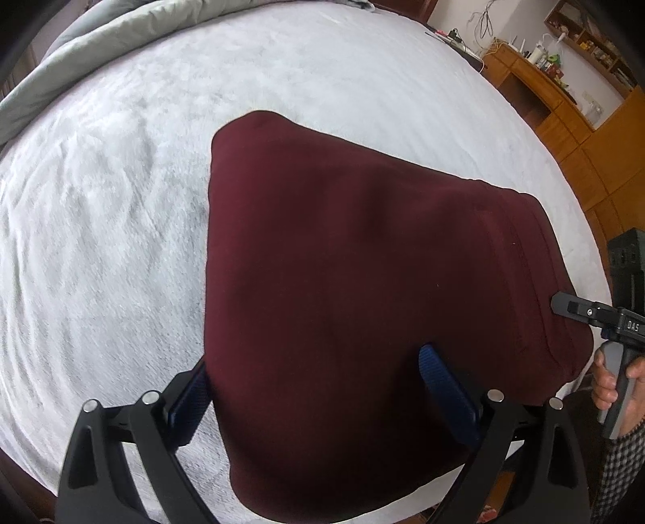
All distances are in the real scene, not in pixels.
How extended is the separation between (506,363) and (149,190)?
0.926 ft

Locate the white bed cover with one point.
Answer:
(101, 242)

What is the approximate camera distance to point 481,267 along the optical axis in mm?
141

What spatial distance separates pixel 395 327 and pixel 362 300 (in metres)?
0.022

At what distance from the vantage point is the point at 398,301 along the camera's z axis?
123 millimetres

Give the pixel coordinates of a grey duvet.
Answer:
(80, 59)

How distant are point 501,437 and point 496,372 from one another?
96mm

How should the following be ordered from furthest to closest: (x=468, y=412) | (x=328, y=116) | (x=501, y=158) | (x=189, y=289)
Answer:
(x=501, y=158) > (x=328, y=116) > (x=189, y=289) > (x=468, y=412)

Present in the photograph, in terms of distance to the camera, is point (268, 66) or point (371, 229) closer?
point (371, 229)

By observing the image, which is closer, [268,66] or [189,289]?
[189,289]

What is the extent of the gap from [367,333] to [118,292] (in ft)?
0.490

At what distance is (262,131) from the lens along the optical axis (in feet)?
0.495

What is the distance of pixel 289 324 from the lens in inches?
4.25

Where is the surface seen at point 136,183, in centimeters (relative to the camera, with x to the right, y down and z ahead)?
(-14.7, -7.2, 14.7)

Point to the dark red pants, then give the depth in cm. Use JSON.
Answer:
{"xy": [355, 282], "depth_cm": 12.1}

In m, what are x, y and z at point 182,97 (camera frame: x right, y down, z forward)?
(-0.162, -0.206, 0.200)

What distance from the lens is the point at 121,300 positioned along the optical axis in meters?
0.114

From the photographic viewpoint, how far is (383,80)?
0.303 metres

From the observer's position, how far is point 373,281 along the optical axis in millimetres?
124

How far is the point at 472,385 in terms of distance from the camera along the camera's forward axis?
2.83 inches
